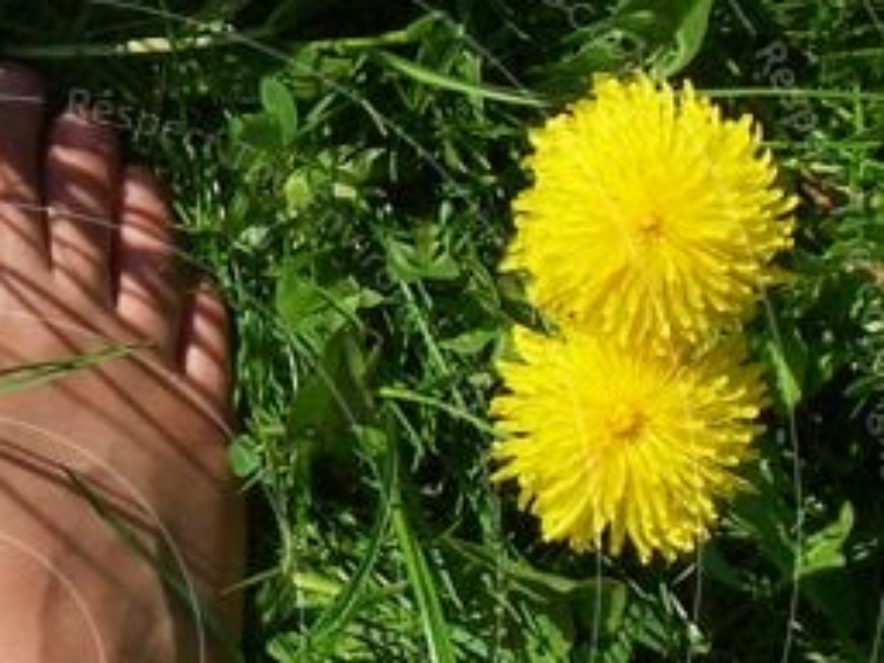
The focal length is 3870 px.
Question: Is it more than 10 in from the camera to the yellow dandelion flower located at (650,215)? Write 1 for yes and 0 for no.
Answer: 1

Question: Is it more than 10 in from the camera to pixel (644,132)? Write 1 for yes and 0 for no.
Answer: 1

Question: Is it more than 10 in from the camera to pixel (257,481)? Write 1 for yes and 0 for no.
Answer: 1

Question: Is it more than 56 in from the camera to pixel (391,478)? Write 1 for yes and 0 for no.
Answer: 0

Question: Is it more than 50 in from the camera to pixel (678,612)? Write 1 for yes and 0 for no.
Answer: 0

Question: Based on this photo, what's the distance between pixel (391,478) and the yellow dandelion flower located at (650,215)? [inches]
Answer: 3 in

